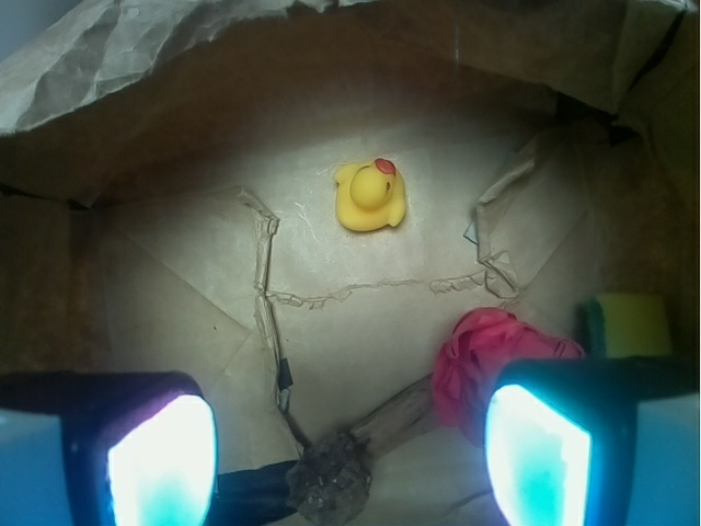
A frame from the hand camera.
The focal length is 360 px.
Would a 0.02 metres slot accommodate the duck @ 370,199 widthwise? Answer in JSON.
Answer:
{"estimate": false}
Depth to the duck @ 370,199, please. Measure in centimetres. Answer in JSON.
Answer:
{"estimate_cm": 15}
